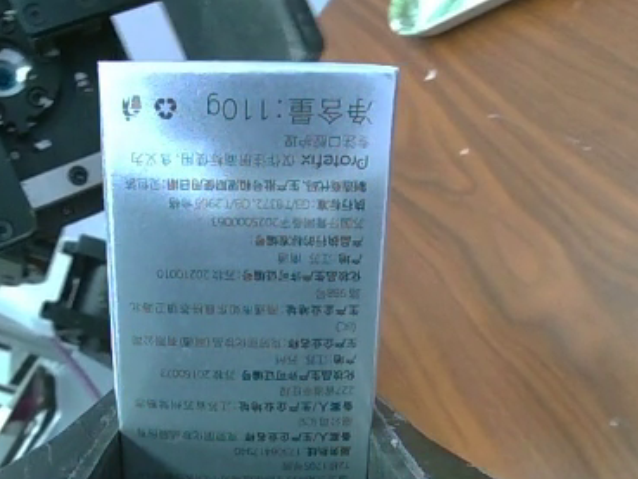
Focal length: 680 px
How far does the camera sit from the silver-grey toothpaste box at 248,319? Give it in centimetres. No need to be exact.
10 centimetres
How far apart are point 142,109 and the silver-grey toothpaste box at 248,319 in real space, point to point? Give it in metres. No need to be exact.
0.03 metres
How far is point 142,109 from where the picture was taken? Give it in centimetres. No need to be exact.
10 centimetres
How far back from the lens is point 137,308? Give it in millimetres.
103 millimetres
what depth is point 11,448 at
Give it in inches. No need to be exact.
29 inches
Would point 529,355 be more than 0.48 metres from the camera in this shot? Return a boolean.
false
